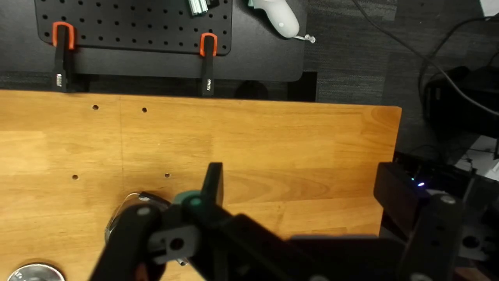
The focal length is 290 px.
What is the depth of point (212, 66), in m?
0.495
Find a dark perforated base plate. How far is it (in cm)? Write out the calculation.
Location: (153, 25)
Edges: (38, 27), (231, 27)
Span in pixels = 231 - 38 = 193 px
Actual span ≈ 30.1 cm
Depth = focal length * actual span / span in pixels = 290 * 30.1 / 193 = 45.2 cm
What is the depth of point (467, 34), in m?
1.459
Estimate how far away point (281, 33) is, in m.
0.528
